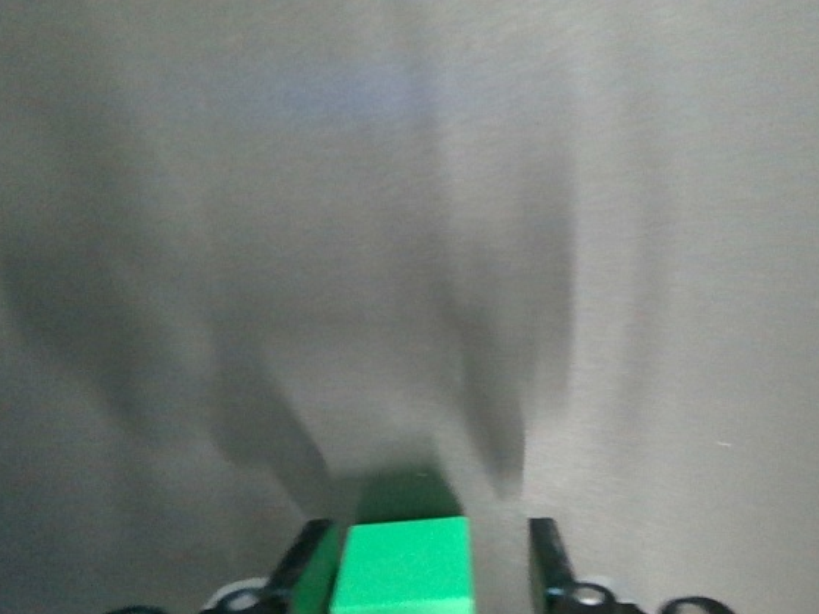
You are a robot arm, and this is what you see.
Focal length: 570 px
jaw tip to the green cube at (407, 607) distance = 3.5 centimeters
